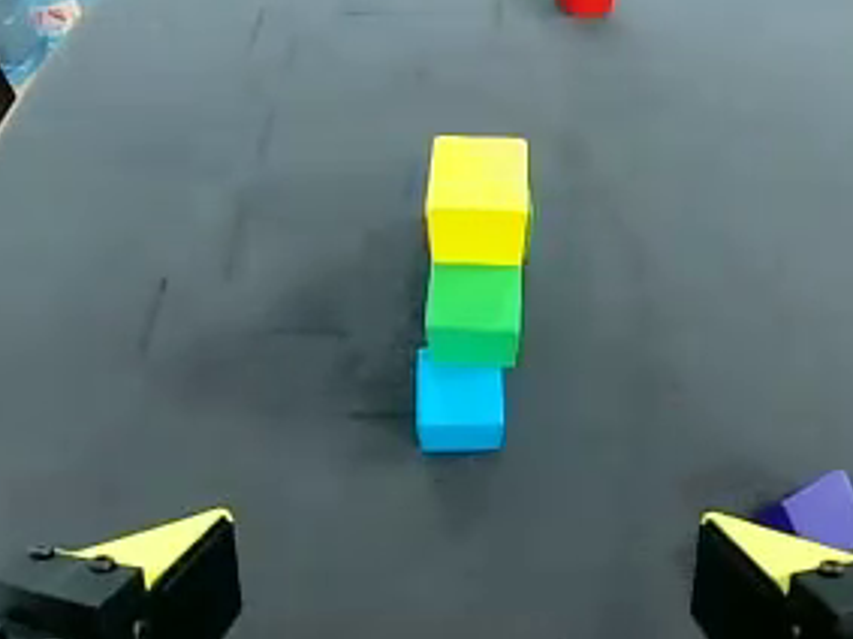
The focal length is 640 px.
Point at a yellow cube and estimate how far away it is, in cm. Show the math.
Location: (477, 173)
Edge pixels: (477, 137), (477, 263)
Apparent size = 263 - 137 = 126 px
True size ≈ 4.1 cm
Depth = focal length · true size / apparent size = 640 · 4.1 / 126 = 20.8 cm
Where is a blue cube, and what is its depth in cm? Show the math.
Location: (456, 399)
Edge pixels: (417, 400), (501, 400)
Apparent size = 501 - 417 = 84 px
True size ≈ 2.9 cm
Depth = focal length · true size / apparent size = 640 · 2.9 / 84 = 22.1 cm
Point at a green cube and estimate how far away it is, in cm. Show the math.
Location: (471, 299)
Edge pixels: (471, 363), (475, 266)
Apparent size = √((475 - 471)² + (363 - 266)²) = 97 px
True size ≈ 3.3 cm
Depth = focal length · true size / apparent size = 640 · 3.3 / 97 = 21.8 cm
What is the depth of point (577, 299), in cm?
27.4
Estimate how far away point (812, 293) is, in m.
0.272
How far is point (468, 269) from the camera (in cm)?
20.8
